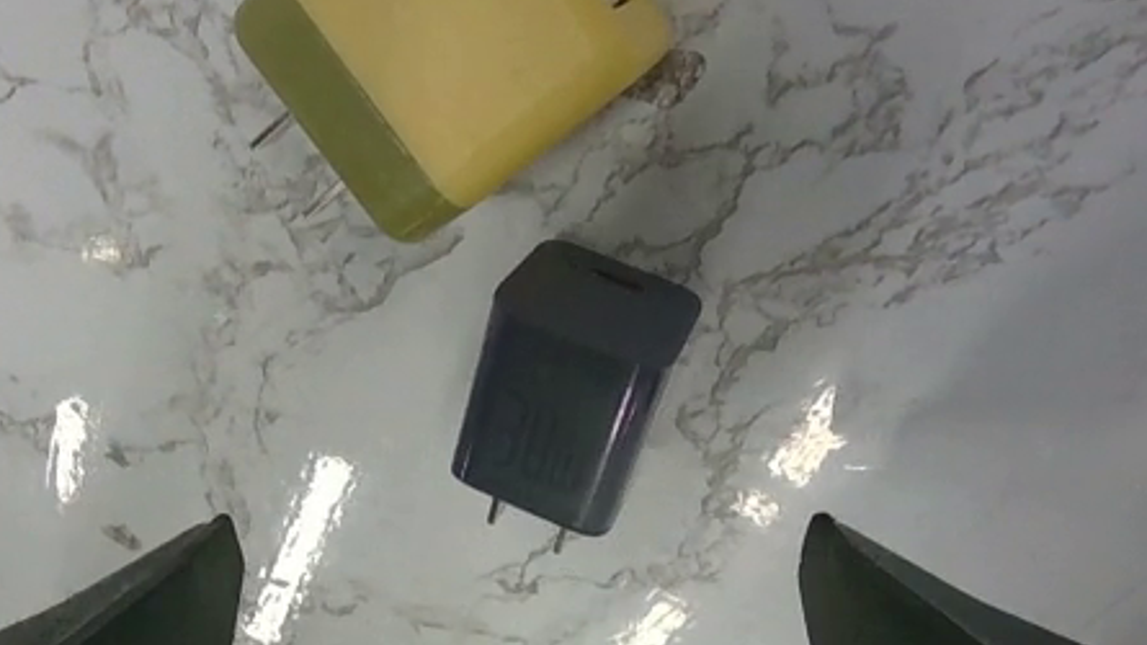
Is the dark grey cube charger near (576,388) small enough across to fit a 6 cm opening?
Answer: yep
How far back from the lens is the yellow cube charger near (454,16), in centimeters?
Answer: 12.6 cm, roughly.
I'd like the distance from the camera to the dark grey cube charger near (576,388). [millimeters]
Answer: About 144 mm from the camera.
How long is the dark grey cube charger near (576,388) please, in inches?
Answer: It comes to about 1.6 in.
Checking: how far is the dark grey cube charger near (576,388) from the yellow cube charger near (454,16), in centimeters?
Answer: It comes to 5.2 cm.
